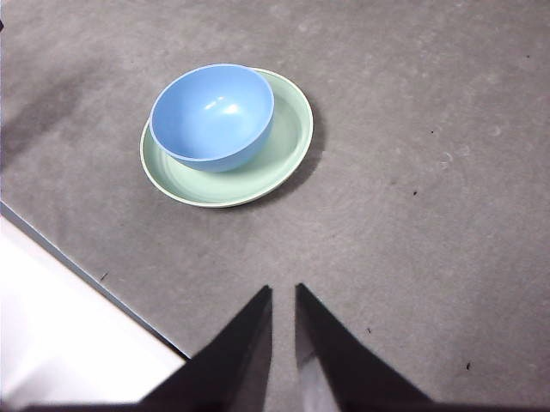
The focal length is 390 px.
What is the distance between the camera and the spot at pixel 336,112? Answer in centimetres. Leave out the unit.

46.4

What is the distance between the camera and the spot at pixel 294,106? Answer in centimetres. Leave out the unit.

45.6

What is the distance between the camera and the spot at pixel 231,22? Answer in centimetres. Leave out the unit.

57.7

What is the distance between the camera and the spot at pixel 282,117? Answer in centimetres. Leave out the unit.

45.9

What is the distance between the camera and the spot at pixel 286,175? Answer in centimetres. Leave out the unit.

40.5

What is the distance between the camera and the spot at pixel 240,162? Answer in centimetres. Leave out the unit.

40.4

